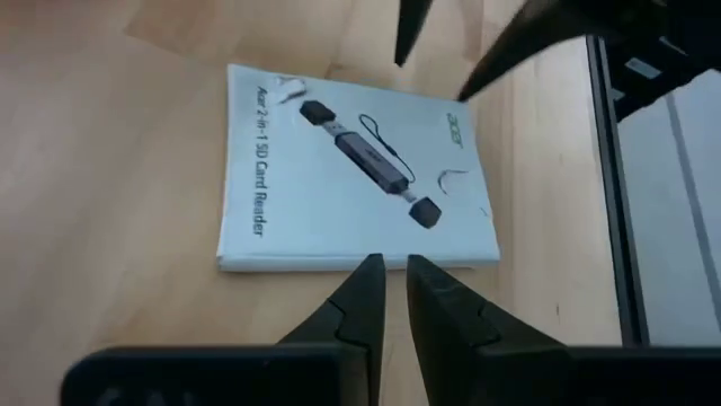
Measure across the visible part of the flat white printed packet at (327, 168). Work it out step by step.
Real size ≈ 11.4 cm
Opposite edges: (227, 168), (480, 168)
Size in pixels = 480 - 227 = 253 px
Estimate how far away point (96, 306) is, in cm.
11.2
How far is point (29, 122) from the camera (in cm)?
12.5
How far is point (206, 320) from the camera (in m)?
0.121
